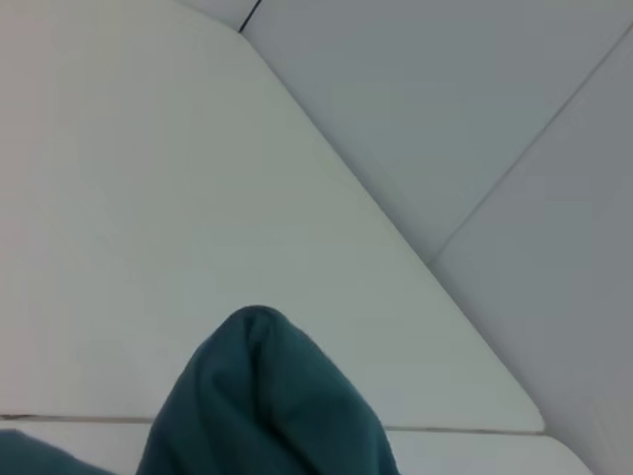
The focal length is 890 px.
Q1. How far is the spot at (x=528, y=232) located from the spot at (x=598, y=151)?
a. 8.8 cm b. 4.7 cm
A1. a

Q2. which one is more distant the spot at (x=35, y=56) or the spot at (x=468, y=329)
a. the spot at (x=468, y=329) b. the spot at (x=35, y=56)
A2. a

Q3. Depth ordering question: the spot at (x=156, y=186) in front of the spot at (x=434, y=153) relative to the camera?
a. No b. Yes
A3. b

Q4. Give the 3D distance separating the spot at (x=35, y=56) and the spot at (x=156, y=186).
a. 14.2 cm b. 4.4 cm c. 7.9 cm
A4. a

